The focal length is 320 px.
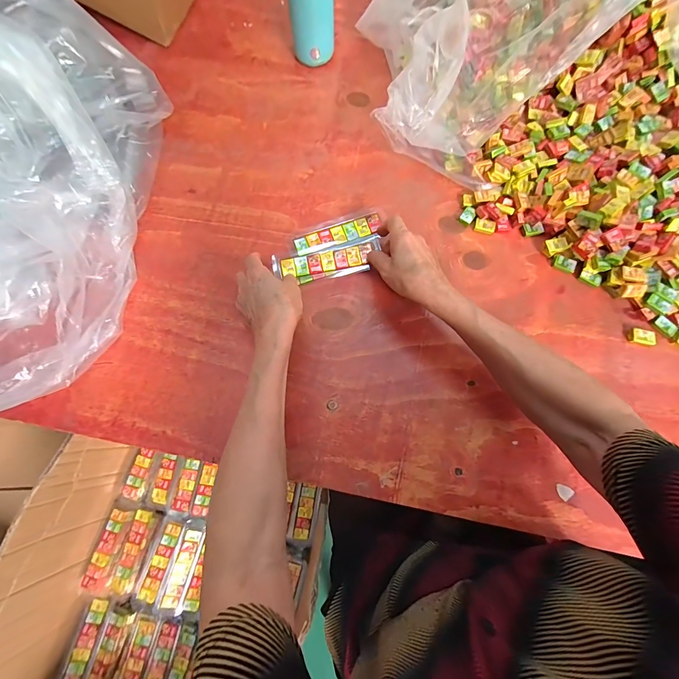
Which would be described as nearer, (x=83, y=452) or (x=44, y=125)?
(x=44, y=125)

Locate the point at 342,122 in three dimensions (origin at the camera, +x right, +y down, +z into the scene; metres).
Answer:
(0.005, -0.330, 0.485)

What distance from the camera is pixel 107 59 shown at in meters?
0.41

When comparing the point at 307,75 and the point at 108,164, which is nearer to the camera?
the point at 108,164

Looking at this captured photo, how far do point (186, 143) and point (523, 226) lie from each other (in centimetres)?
49.4

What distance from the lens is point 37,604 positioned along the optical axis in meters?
0.47

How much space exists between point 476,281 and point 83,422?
51.2 cm

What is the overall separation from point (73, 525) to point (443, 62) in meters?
0.83

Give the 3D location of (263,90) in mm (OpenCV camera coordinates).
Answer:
(-119, -389, 500)

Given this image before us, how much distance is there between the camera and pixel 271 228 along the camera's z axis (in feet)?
1.44

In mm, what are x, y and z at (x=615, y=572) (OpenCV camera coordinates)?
(204, 173, 236)

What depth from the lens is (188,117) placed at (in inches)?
18.96

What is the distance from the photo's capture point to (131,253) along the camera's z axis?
0.41 meters

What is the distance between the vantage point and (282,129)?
48.1 centimetres

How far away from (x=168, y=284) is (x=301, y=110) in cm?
33.3

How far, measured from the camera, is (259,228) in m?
0.44

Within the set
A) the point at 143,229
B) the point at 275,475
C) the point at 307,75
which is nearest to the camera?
the point at 275,475

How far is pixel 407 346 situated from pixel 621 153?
15.57 inches

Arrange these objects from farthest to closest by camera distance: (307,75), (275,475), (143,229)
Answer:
(307,75) → (143,229) → (275,475)

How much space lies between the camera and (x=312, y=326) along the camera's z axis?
403 millimetres

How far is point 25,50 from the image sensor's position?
316 mm

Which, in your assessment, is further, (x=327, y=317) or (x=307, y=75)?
(x=307, y=75)

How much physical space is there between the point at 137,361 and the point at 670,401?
64.1cm
